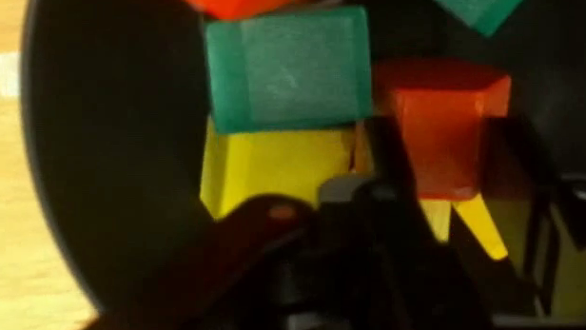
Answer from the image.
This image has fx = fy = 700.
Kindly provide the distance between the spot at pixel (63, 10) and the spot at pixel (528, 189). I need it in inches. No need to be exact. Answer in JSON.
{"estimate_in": 4}

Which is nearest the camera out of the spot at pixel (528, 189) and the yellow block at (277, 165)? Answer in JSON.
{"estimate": "spot at pixel (528, 189)"}

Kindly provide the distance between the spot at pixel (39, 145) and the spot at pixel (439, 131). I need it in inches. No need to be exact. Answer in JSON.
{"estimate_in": 3}

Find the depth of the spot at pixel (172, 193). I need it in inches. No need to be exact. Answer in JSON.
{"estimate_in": 8}

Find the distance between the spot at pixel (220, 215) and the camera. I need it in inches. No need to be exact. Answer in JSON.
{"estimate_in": 7}

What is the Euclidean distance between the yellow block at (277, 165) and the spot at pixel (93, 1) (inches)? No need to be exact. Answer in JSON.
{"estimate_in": 2}

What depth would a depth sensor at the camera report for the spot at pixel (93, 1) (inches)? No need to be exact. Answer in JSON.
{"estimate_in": 6}

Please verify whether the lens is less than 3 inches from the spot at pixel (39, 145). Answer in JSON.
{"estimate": false}

